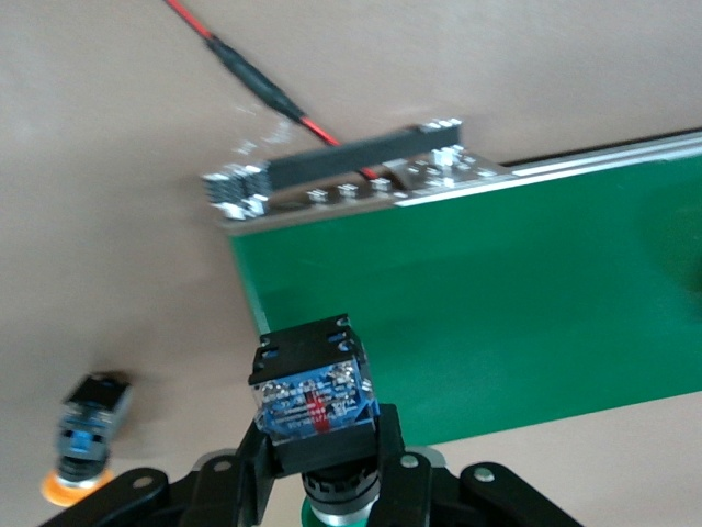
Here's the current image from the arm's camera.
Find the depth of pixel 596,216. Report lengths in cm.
19.9 centimeters.

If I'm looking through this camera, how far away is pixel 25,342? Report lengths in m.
0.273 meters.

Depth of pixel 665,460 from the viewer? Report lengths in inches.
15.3 inches.

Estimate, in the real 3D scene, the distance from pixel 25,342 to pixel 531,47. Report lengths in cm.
35.5 centimeters.

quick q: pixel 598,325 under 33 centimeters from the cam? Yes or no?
Yes.

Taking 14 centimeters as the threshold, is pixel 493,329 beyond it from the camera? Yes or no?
Yes.

